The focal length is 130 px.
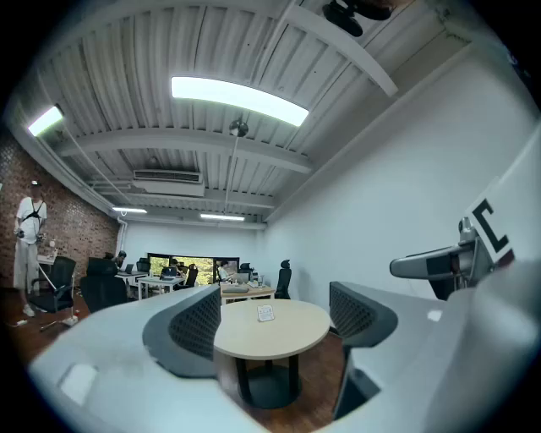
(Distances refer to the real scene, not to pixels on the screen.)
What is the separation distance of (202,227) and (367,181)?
466.6 centimetres

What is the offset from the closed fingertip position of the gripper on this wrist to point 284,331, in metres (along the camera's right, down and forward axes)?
(0.054, 0.621, 0.519)

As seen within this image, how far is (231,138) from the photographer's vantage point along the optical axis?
5.228ft

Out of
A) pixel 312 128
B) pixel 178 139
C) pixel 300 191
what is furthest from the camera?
pixel 300 191

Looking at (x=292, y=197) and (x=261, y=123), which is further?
(x=292, y=197)

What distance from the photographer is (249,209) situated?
420.6 cm

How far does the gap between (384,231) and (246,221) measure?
13.506 ft

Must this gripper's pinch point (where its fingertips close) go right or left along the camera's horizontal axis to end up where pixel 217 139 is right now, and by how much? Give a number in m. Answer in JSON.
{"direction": "left", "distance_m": 0.780}

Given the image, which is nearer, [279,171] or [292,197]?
[279,171]

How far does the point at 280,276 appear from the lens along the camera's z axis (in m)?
2.491

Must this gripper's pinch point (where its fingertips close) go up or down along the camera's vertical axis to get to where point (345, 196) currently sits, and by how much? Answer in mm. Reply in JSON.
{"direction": "up", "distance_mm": 369}

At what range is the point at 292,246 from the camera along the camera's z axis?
2698 mm

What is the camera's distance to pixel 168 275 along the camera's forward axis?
2.362m

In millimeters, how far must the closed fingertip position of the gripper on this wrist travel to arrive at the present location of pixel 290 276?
2300

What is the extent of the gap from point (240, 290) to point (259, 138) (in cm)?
220.3

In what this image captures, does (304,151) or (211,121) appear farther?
(304,151)

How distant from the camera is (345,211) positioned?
1567mm

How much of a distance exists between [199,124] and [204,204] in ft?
8.793

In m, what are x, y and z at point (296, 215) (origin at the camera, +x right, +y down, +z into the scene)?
(0.467, -0.101, 2.663)

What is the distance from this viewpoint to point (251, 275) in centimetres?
242.6

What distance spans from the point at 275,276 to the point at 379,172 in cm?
327.6

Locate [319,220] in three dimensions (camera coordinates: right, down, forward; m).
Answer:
(0.744, 0.004, 2.007)

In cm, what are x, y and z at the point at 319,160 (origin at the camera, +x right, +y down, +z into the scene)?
(72.0, -96.0, 187.5)

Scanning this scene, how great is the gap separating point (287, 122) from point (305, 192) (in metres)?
1.555

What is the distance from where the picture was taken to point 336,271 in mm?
1620

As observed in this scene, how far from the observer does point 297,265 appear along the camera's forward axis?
98.91 inches

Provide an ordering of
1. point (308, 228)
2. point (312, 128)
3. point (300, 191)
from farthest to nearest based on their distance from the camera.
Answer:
point (300, 191) > point (308, 228) > point (312, 128)
